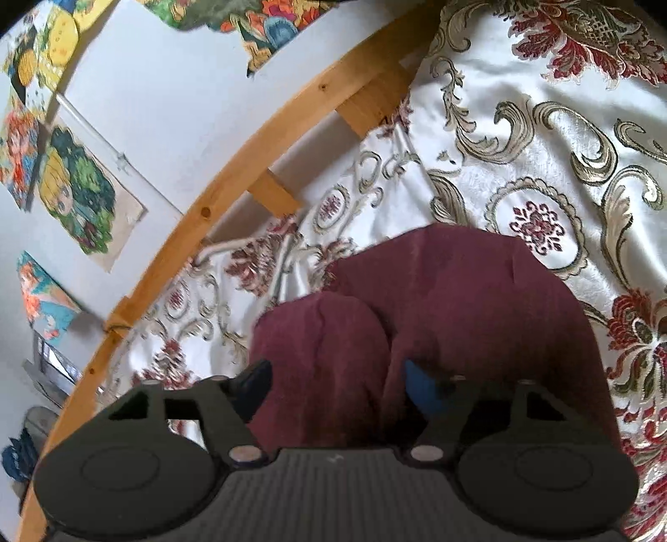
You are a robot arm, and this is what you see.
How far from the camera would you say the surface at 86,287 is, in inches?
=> About 27.4 in
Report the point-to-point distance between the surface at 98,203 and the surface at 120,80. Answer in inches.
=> About 11.6 in
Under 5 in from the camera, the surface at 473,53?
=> No
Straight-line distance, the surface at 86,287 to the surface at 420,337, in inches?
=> About 37.7 in
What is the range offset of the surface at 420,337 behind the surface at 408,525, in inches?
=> About 4.5 in
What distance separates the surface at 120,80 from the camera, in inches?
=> About 15.4 in
